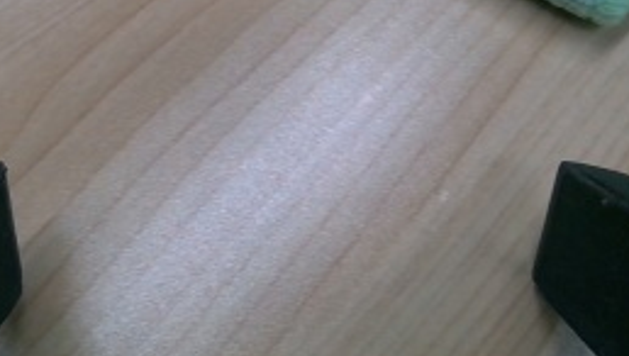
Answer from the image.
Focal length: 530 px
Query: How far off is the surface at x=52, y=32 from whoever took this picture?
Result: around 114 mm
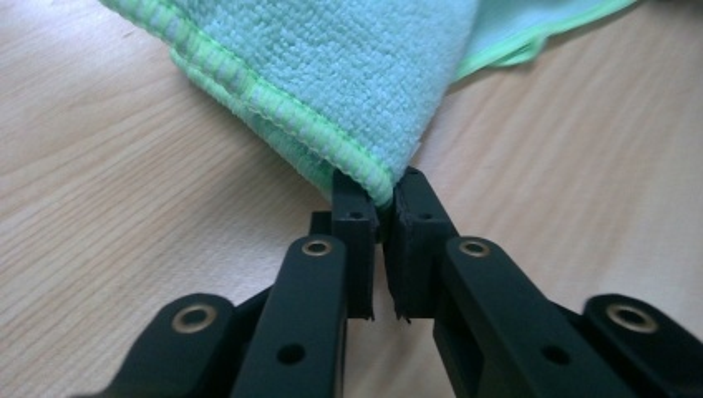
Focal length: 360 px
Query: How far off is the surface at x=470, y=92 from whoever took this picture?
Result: around 147 mm
